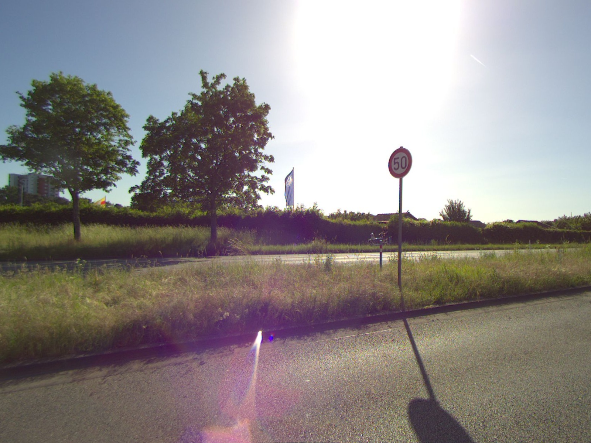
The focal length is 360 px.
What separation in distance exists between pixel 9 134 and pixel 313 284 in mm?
21892

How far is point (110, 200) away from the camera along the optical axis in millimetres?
36360

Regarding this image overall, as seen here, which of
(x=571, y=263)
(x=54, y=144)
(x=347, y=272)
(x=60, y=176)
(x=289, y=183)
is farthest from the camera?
(x=289, y=183)

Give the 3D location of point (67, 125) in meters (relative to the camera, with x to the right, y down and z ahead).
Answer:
(-12.92, -5.24, 20.92)

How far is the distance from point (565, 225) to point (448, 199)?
2509cm

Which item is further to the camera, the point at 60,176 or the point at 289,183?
the point at 289,183

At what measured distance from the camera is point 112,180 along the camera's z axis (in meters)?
23.3

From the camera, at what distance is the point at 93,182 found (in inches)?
1014

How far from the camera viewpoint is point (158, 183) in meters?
29.5

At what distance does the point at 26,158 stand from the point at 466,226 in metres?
41.7

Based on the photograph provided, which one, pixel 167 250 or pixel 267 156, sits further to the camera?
pixel 267 156

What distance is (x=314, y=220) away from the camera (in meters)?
32.1

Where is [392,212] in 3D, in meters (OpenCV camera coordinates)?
(10.29, -0.90, 38.42)

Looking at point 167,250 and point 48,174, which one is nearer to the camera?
point 167,250

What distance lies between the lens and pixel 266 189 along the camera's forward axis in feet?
94.1

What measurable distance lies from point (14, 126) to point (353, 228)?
2638 cm

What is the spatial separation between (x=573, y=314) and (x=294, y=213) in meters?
27.2

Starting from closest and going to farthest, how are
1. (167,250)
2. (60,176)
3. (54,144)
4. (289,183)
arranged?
(167,250) < (54,144) < (60,176) < (289,183)

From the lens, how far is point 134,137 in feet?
82.0

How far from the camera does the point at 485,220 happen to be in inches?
1816

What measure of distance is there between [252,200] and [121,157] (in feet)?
35.6

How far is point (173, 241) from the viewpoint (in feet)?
69.4

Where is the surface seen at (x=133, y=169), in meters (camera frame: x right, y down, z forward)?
(-11.17, -3.45, 25.31)
